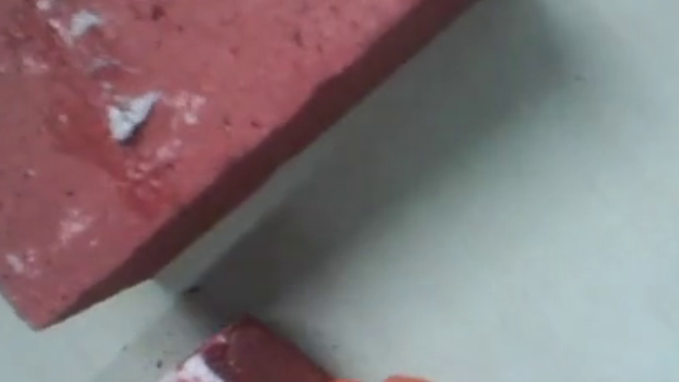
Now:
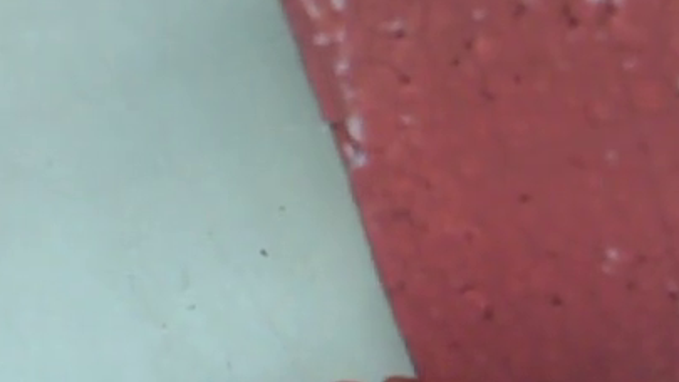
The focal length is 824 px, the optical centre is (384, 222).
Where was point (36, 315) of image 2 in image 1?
out of view
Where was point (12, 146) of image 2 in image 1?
out of view
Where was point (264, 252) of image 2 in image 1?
hidden
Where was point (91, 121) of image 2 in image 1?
out of view
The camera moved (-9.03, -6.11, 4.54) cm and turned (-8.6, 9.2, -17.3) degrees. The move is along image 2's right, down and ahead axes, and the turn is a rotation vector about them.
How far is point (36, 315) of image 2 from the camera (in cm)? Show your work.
In image 1: out of view, so can't triangulate
Estimated depth ≈ 15.0 cm
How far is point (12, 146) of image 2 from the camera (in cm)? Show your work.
In image 1: out of view, so can't triangulate
Estimated depth ≈ 14.2 cm
